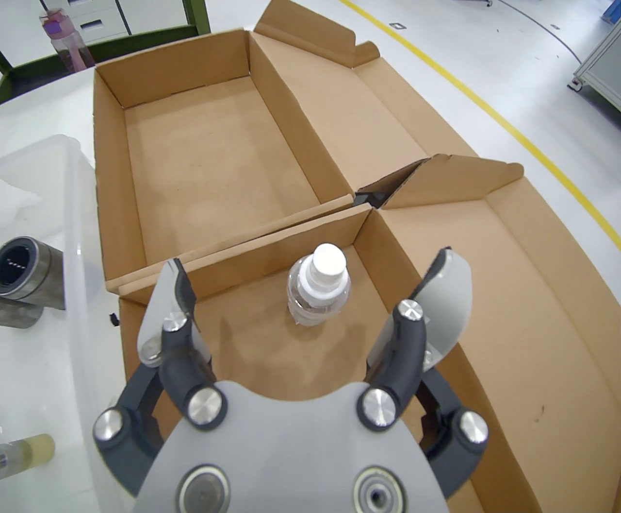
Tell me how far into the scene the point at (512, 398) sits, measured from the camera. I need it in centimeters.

15.1

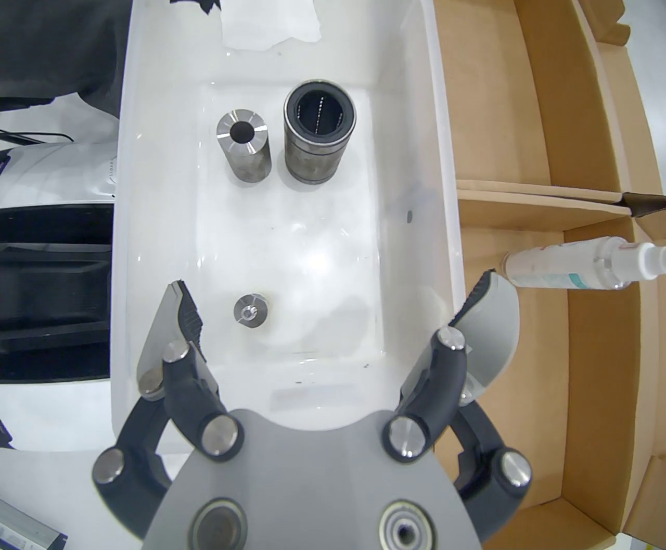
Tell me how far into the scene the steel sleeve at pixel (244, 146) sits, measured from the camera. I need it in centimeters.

18.5

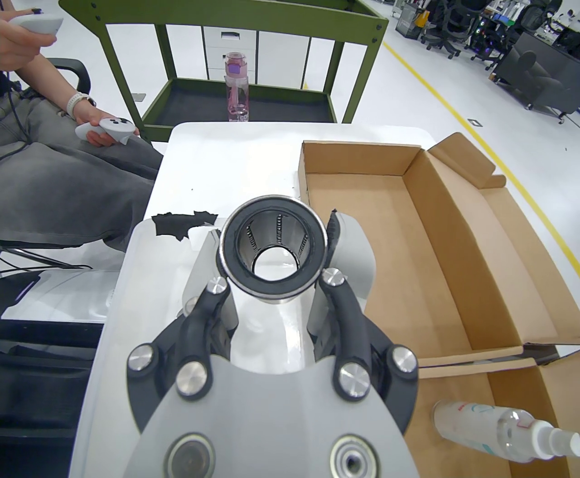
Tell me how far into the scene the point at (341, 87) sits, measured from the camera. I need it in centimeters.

196.8

